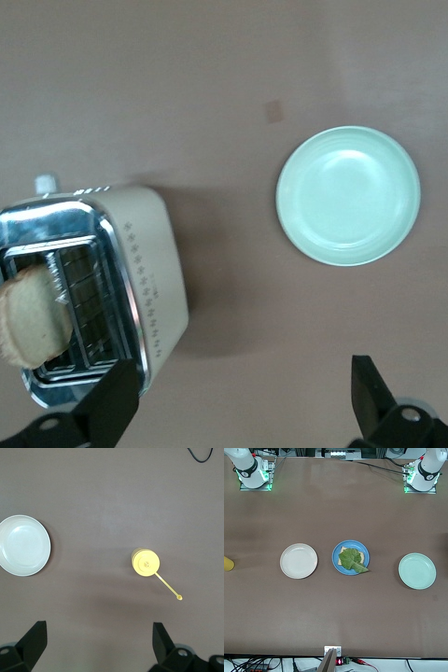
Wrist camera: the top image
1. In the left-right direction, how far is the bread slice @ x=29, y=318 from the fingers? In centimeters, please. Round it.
left: 24
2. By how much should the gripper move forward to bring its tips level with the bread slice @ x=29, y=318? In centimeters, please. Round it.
21
